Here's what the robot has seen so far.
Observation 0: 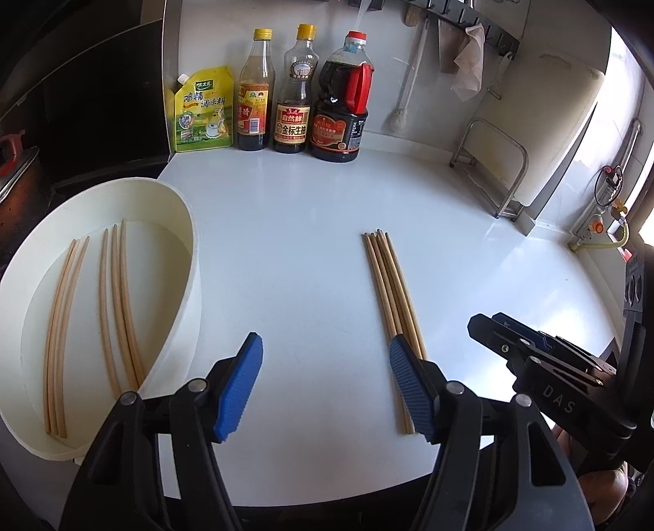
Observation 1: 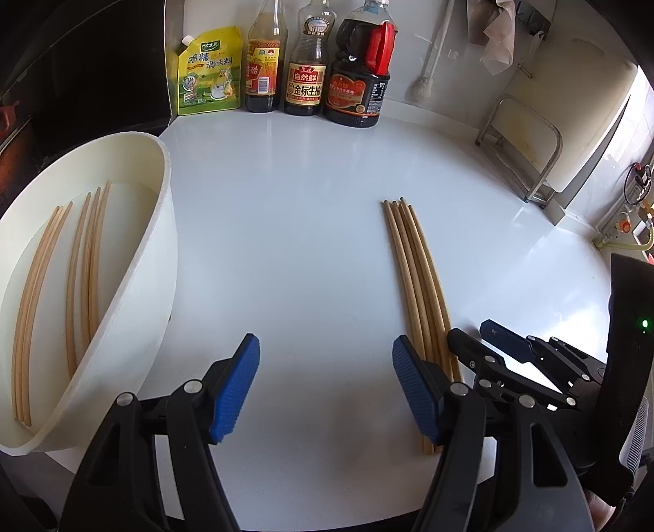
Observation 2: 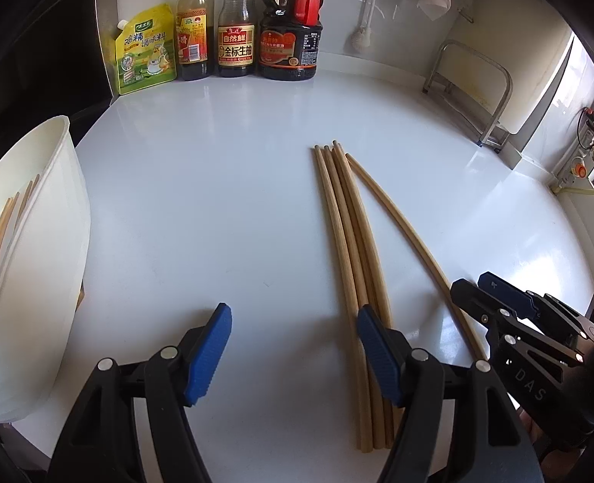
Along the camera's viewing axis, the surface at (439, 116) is 33.9 cm out.
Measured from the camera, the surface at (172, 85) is 30.0 cm away.
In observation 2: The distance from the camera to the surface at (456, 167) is 24.3 cm.
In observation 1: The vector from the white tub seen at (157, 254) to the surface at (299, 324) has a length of 10.4 cm.
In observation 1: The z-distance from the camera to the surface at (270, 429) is 13.0 cm.
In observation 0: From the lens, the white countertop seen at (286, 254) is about 28.0 cm away.
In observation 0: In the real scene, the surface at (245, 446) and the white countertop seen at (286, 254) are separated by 20.3 cm, point to point.
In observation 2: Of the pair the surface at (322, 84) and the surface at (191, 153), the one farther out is the surface at (322, 84).
